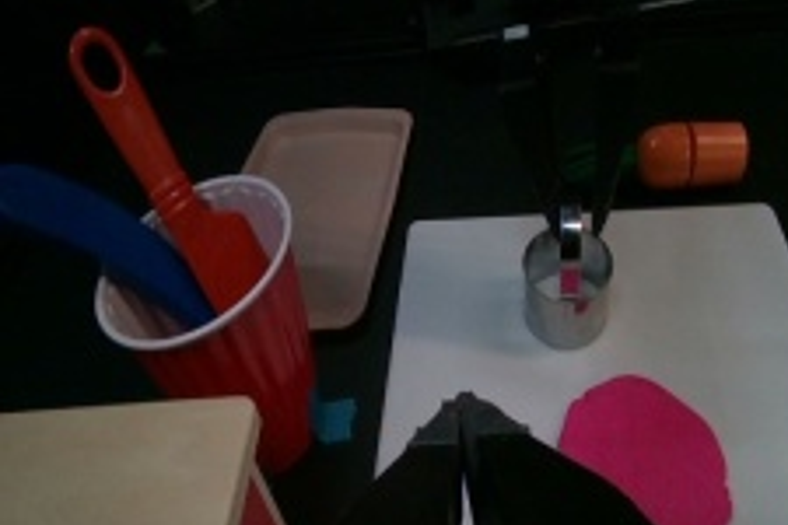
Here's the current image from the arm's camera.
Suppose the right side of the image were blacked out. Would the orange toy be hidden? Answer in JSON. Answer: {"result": "yes"}
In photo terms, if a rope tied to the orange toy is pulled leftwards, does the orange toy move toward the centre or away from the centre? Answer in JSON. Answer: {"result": "toward the centre"}
